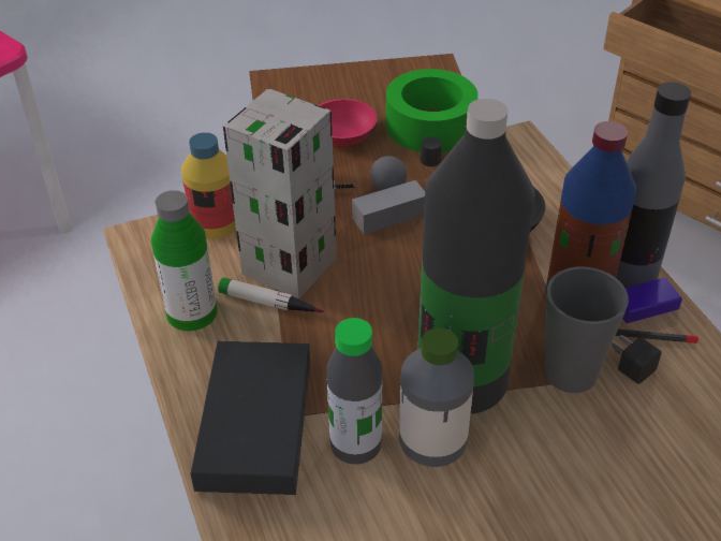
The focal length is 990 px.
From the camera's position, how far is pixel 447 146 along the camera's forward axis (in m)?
1.211

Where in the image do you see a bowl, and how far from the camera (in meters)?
(350,120), 1.255 meters

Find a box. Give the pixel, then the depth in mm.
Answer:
[252, 419], 888 mm

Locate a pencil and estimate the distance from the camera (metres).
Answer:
[657, 336], 0.987 metres

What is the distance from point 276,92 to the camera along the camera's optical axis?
3.169ft

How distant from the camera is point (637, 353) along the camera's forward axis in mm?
938

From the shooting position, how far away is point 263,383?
0.917 metres

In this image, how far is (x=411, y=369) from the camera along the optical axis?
2.728 ft

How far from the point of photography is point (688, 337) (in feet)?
3.227

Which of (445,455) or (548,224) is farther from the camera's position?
(548,224)

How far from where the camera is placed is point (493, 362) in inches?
34.68

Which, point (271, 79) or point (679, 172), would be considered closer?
point (679, 172)

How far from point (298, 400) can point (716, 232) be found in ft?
5.166

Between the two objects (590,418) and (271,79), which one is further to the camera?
(271,79)

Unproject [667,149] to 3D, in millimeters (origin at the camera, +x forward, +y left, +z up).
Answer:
(927, -288, 113)

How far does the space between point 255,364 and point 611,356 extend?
34.8cm

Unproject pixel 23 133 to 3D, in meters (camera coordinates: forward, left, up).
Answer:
(2.504, 0.851, 0.345)

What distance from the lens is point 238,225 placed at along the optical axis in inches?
39.84

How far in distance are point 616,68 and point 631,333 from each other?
6.119 feet

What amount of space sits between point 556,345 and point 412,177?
1.147 feet
